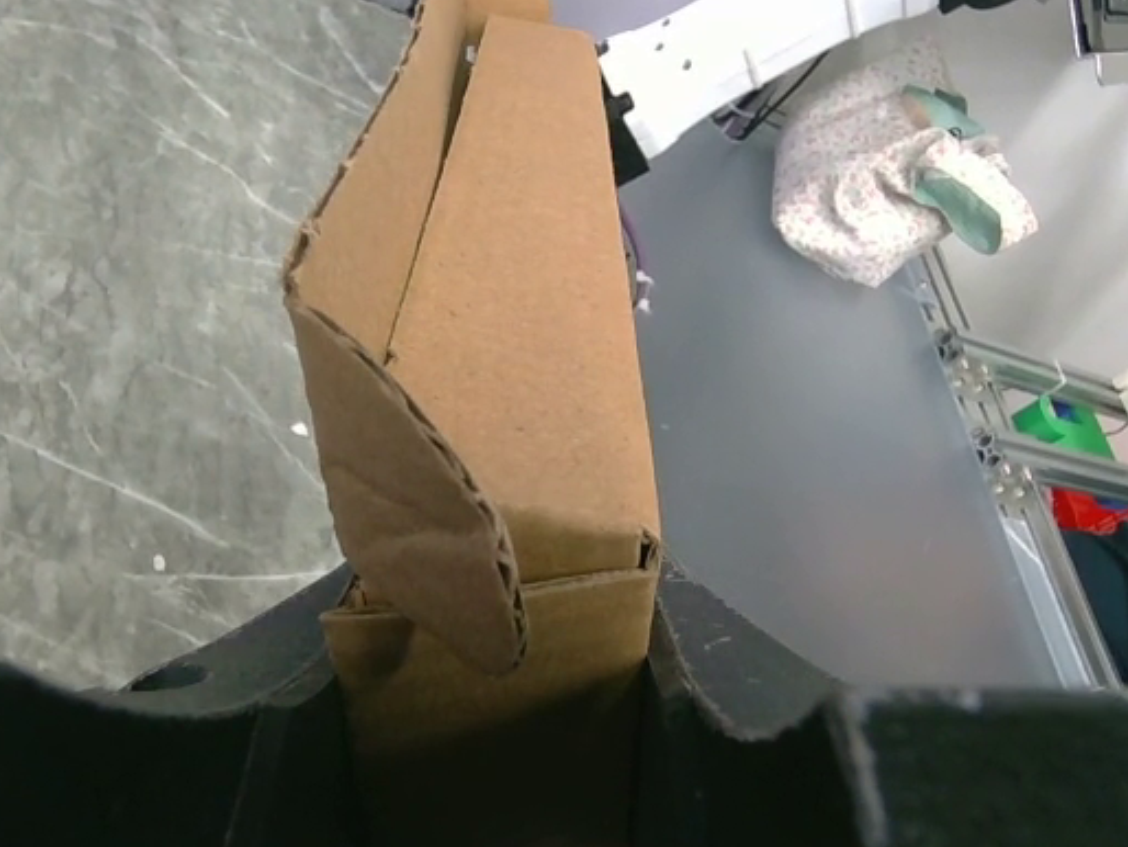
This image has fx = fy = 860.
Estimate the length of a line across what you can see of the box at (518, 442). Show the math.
Actual size ≈ 3.4 cm
Opposite edges: (320, 465), (645, 428)
Size in pixels = √((645 − 320)² + (465 − 428)²) = 327 px
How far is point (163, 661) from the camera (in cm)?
39.1
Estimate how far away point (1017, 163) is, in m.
1.138
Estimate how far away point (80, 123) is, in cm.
52.0
